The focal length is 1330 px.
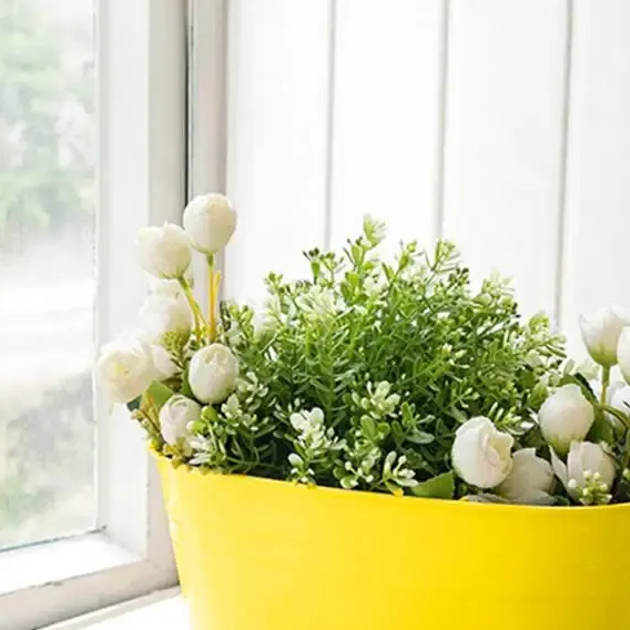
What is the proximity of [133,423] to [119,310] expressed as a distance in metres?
0.11

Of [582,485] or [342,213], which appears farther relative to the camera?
[342,213]

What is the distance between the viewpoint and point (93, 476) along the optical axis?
1353 mm

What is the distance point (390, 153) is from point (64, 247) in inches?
13.1

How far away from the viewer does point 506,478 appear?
0.83 metres

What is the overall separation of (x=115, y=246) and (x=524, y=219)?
0.41 metres

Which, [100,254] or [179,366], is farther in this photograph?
[100,254]

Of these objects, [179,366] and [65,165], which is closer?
[179,366]

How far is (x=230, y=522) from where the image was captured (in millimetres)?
881

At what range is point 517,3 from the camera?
1.16 m

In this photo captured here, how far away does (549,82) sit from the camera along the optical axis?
1.14 meters

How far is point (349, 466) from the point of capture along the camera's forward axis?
32.6 inches

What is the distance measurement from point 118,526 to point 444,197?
47 cm

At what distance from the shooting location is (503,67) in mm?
1168

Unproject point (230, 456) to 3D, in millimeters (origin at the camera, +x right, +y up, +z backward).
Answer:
(-56, -93, -878)

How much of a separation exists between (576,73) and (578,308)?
20 centimetres

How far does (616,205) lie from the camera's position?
112 cm

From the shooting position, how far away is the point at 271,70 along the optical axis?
132 cm

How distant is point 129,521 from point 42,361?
0.18 m

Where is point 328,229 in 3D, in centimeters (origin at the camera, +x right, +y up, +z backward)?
(1, 8, -130)

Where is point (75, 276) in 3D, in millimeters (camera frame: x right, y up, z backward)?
(-235, 38, -1318)
